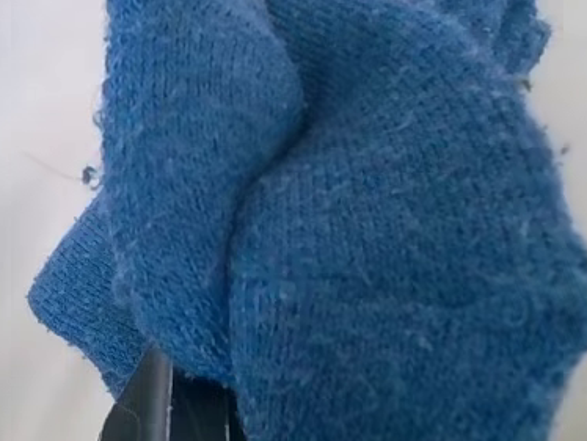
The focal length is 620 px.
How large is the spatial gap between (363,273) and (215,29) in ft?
0.115

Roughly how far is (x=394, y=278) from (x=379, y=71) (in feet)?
0.093

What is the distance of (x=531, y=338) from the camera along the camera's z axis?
0.189 ft

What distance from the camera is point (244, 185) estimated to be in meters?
0.072

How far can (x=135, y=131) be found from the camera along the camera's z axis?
0.218 feet

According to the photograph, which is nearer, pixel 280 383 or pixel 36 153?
pixel 280 383

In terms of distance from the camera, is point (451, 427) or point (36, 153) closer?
point (451, 427)

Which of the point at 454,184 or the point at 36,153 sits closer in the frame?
the point at 454,184

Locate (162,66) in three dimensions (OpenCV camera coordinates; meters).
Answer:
(-0.015, -0.018, 0.069)

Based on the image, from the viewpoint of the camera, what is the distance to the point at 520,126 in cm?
6.6

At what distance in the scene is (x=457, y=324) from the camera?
0.198 ft

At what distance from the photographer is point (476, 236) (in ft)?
0.203

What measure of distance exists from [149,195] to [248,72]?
21 millimetres

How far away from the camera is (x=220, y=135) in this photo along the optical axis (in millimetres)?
71

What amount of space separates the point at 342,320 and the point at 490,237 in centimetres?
1.6

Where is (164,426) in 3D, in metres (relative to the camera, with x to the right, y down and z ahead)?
(-0.013, 0.020, 0.060)

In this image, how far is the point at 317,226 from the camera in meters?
0.066

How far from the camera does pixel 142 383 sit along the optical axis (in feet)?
0.211

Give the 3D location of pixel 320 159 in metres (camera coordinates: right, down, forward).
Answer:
(0.003, -0.007, 0.073)
